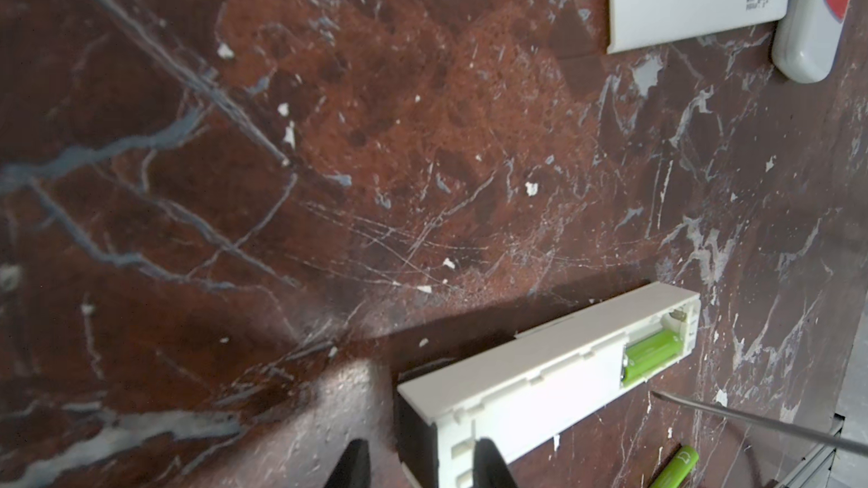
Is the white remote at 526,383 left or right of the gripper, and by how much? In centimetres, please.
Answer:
right by 3.5
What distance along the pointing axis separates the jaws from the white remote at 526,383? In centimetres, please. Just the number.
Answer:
2.8
